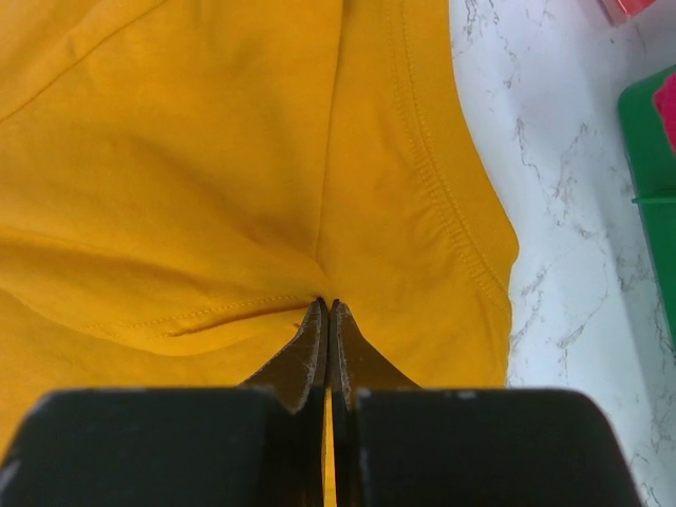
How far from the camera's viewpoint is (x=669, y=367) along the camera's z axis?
0.677 feet

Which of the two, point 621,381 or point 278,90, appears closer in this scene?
point 278,90

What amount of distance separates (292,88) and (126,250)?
0.098m

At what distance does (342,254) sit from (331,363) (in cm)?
9.5

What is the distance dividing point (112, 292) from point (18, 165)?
6.5 cm

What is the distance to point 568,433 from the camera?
0.103 ft

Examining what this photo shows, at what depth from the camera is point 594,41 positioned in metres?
0.187

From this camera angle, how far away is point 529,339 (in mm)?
199

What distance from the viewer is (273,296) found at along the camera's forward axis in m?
0.183

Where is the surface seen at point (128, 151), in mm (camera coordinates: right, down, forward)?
(-88, -44, 174)

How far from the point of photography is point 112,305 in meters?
0.174

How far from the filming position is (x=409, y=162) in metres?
0.184

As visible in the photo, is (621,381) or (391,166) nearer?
(391,166)

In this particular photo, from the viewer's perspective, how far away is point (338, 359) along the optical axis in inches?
3.69

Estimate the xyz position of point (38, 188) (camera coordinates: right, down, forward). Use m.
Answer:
(-0.125, -0.028, 0.171)

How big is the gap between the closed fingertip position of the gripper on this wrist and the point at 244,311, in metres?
0.051

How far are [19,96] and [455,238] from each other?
0.195 metres

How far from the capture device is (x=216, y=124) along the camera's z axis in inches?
6.93

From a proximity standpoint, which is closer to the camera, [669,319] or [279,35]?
[279,35]

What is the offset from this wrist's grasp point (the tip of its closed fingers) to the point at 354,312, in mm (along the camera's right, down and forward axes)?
(10, 5, 39)

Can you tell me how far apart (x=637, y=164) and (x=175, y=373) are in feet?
0.761

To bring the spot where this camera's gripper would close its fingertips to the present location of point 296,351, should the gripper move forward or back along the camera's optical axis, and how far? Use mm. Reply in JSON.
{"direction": "back", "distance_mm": 50}

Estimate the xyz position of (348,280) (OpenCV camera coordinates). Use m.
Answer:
(0.005, 0.012, 0.186)

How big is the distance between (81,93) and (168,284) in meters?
0.088

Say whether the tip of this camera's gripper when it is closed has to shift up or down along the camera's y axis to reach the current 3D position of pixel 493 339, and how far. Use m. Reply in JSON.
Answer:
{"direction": "down", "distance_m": 0.019}
